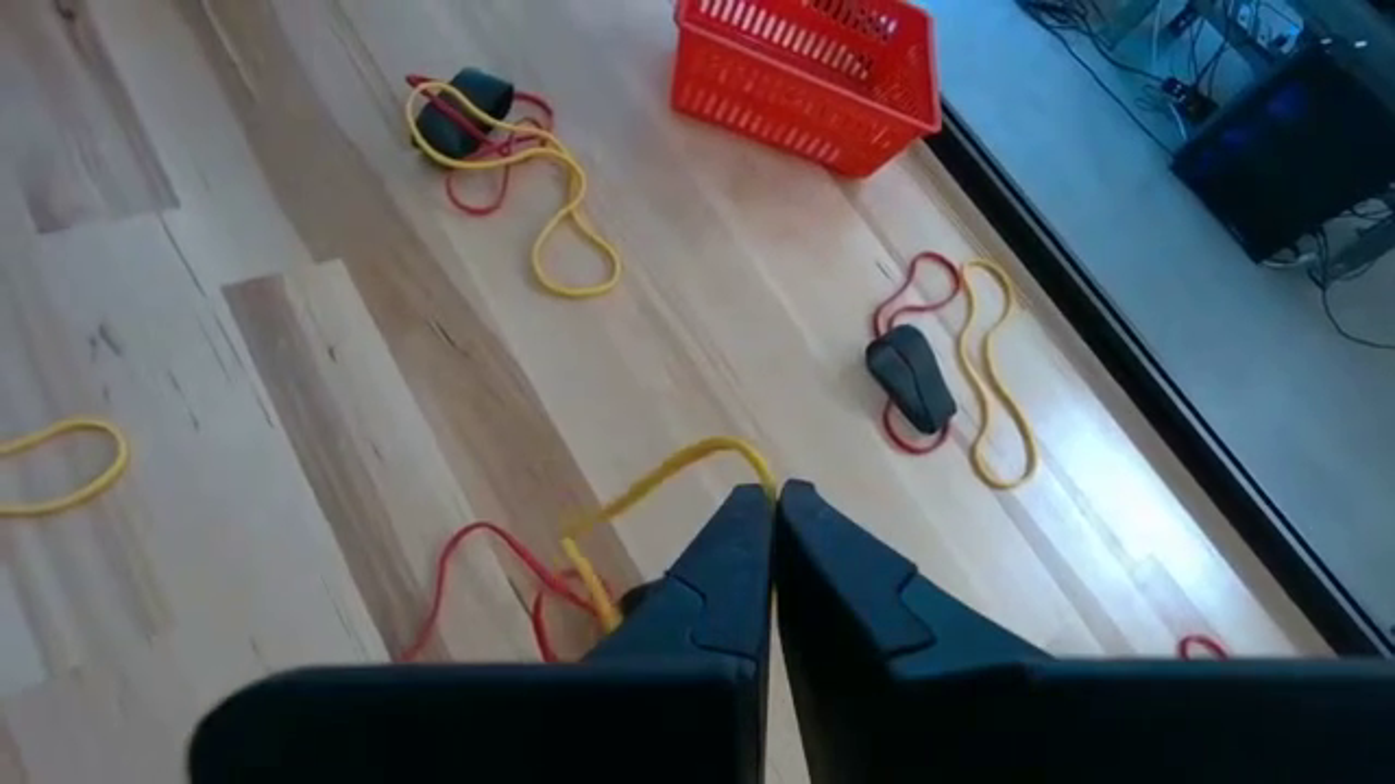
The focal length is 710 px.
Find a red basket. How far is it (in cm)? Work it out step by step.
Pixel: (835, 94)
Edges: (674, 88), (936, 88)
Apparent size = 936 - 674 = 262 px
Actual size ≈ 14.8 cm
Depth = focal length · actual size / apparent size = 710 · 14.8 / 262 = 40.1 cm
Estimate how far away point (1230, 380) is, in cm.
202.0
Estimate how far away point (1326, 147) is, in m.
2.113
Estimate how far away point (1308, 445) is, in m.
2.010
